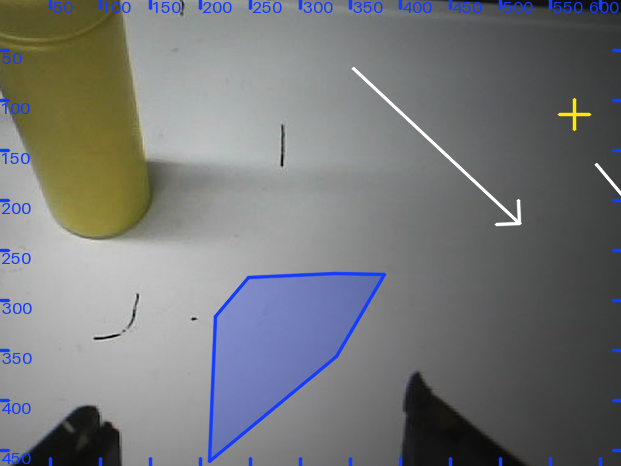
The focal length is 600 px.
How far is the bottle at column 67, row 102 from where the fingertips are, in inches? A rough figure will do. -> 8
